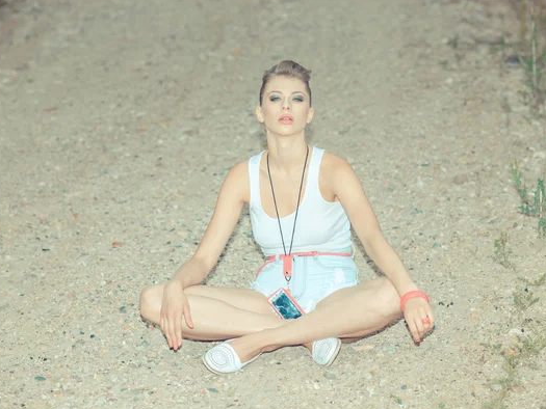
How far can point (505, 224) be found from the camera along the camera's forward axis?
5.08 m

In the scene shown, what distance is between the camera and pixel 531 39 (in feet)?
22.3

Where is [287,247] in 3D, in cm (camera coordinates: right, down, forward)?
(7, 22, 410)

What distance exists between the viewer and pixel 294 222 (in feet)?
13.2

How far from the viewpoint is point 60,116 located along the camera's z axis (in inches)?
280

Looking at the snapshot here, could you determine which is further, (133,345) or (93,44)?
(93,44)

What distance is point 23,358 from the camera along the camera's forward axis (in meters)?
4.17

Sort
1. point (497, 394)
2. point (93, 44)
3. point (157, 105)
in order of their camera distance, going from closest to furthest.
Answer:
point (497, 394)
point (157, 105)
point (93, 44)

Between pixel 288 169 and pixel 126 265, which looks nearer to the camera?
pixel 288 169

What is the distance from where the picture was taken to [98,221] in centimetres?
555

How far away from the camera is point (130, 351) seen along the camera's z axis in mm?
4224

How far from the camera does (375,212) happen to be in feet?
17.9

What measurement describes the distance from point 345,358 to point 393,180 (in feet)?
6.62

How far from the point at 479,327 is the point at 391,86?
3.37m

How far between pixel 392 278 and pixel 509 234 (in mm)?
1594

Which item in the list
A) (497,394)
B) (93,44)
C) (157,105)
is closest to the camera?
(497,394)

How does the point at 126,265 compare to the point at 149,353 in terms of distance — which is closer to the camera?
the point at 149,353

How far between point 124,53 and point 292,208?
4724mm

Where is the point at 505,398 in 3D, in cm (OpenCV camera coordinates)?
(106, 88, 367)

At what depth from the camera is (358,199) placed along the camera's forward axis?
3866mm

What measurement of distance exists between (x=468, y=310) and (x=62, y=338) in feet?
7.14

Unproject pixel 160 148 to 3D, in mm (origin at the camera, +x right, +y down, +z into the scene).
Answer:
(-894, -443, 6446)

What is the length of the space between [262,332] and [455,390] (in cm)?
94
